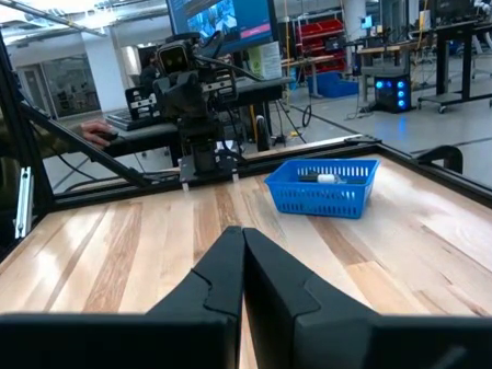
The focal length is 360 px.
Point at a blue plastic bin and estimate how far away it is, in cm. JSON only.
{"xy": [301, 197], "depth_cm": 52.7}
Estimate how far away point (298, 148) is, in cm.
82.4
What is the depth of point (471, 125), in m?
3.59
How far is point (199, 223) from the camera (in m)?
0.58
